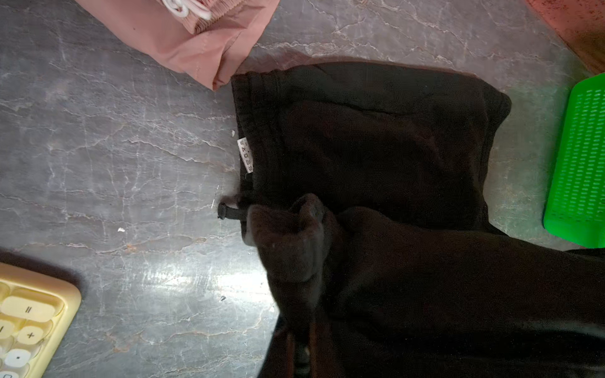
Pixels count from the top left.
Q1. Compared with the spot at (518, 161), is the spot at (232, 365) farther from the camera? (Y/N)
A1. N

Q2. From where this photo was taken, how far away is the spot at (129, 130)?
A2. approx. 0.207 m

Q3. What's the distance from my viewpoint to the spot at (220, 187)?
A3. approx. 0.240 m

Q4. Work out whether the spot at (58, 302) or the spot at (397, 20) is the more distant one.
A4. the spot at (397, 20)

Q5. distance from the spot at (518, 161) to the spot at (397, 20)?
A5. approx. 0.364 m

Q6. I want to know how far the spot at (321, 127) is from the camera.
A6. approx. 0.244 m

